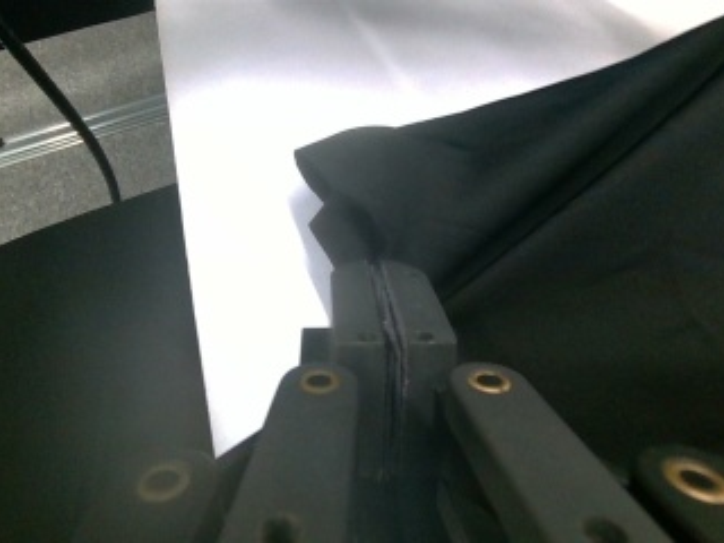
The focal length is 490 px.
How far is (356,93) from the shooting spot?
0.18 metres

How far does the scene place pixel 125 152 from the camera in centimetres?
112.5

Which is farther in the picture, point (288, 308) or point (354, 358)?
point (288, 308)

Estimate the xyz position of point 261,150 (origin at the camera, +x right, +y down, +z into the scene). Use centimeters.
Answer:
(-3.5, -4.2, 16.7)

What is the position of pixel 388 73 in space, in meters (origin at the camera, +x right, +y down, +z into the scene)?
(0.009, -0.074, 0.185)

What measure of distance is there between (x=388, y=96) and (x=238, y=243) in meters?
0.08

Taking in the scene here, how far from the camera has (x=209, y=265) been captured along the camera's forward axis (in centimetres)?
14.3

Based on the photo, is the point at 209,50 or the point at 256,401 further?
the point at 209,50

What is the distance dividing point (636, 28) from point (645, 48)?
0.01 metres

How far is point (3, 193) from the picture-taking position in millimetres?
1066

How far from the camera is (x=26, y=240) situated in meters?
0.24

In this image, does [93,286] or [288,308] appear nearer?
[288,308]

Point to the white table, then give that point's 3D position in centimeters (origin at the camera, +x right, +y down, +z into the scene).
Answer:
(245, 204), at (-3.7, -2.1, 15.5)

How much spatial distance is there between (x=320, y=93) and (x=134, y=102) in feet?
4.06

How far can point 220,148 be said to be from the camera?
167 mm

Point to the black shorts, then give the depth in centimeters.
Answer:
[632,261], 15.8 centimeters

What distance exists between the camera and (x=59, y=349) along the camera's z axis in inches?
8.24

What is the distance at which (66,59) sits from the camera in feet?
4.31

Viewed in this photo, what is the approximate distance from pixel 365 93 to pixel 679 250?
116 mm
